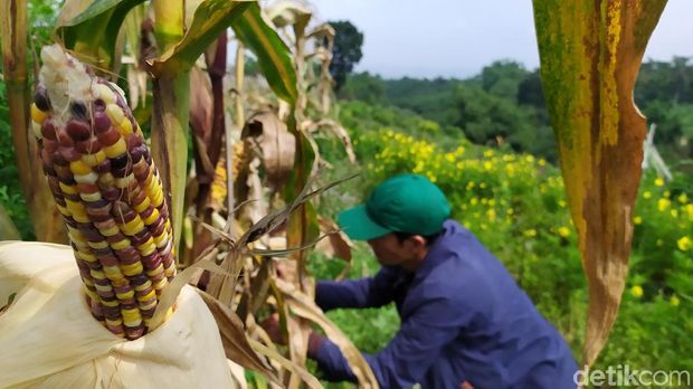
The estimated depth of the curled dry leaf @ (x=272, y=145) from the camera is 169.1 centimetres.
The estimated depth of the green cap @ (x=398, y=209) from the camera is 198.3 centimetres.
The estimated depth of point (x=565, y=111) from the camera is 125.3 centimetres.
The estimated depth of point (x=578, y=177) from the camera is 128.3 centimetres.
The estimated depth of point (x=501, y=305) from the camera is 196.3 centimetres.
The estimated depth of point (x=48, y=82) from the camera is 97.8 centimetres.
